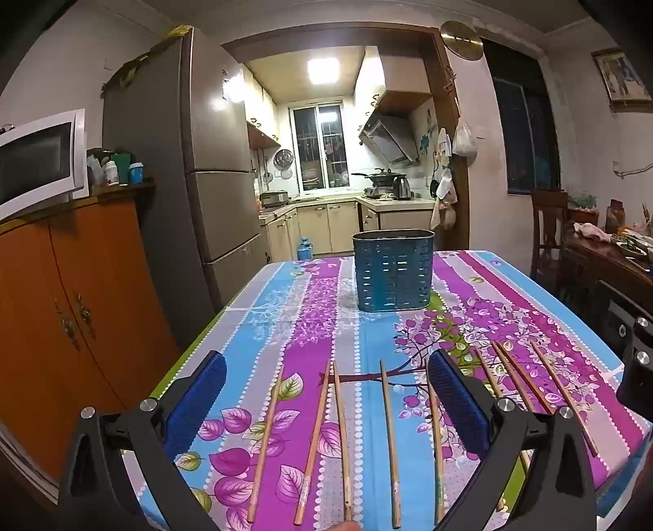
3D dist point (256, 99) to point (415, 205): 6.5 ft
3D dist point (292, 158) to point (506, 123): 9.4 ft
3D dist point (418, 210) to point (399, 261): 4.9 ft
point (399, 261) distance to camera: 1.4 ft
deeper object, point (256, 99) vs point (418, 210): Point (256, 99)
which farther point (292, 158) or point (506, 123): Point (292, 158)
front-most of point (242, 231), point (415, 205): Point (242, 231)
